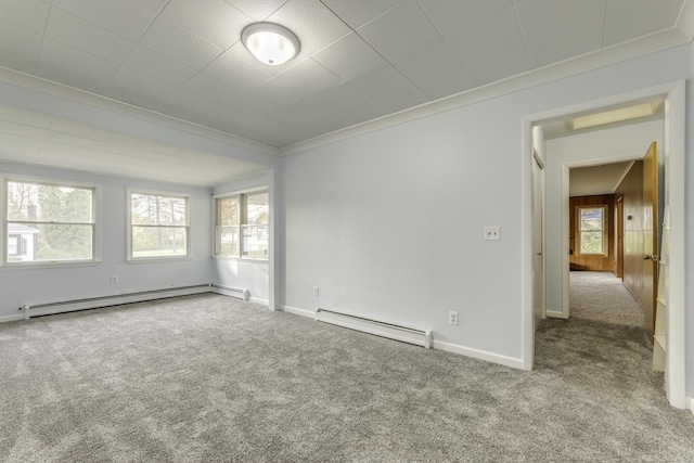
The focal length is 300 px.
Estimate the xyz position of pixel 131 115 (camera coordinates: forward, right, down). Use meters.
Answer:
(3.03, -2.15, -1.16)

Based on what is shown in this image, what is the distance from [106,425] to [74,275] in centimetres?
406

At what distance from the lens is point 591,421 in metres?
1.84

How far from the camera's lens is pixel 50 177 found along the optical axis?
4.54 m

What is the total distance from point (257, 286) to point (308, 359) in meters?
2.73

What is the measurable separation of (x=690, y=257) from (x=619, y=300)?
4.15 meters

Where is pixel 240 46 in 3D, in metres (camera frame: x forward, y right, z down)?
(2.10, -0.74, -1.28)

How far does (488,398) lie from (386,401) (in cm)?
71

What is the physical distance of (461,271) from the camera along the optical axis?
289 cm

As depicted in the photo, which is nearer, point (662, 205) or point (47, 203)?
point (662, 205)

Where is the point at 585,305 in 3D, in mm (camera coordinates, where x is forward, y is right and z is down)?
(4887, 3833, 1188)

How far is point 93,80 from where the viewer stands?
251 cm

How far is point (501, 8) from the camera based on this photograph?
5.79 ft

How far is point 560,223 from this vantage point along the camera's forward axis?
14.1 ft

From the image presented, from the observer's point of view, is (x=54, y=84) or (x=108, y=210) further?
(x=108, y=210)

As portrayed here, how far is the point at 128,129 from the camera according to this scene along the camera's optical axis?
9.91ft

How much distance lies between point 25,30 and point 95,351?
270 centimetres

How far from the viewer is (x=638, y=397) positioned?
2094mm

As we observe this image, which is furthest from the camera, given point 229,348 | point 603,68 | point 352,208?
point 352,208

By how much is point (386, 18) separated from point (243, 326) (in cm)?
351

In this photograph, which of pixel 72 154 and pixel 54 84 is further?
pixel 72 154

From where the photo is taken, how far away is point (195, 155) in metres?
3.97

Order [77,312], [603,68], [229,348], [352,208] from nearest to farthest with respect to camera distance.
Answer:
[603,68], [229,348], [352,208], [77,312]
